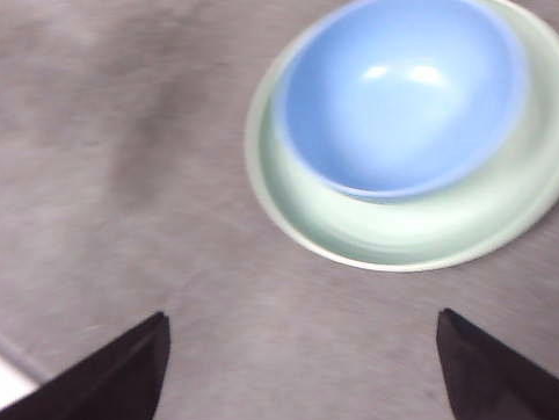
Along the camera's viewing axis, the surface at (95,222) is 0.394 m out.
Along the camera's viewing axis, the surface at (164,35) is 0.447 m out.
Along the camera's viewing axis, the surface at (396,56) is 0.356 m out.
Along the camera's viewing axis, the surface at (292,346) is 0.314 m out.
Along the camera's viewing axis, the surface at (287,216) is 0.337 m out.
